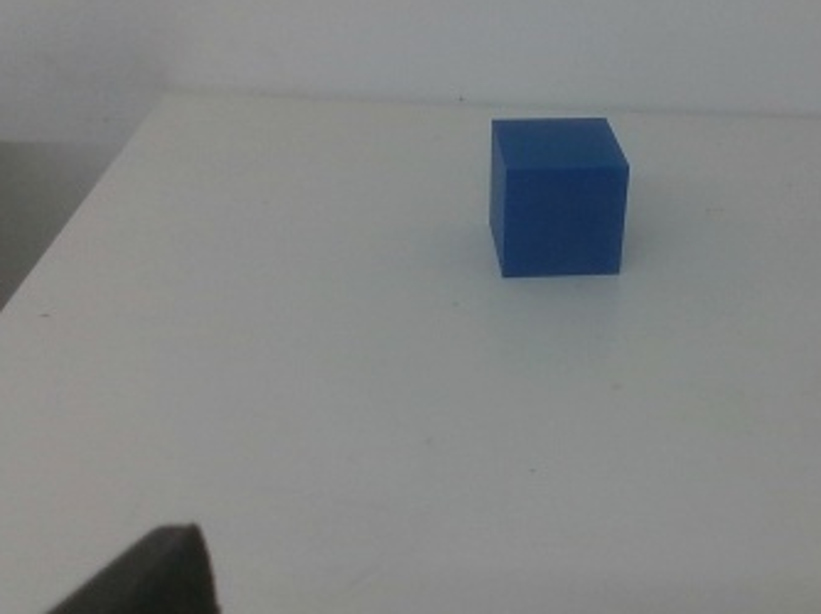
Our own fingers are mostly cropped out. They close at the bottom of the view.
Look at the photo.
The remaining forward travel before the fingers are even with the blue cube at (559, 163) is 34 cm.
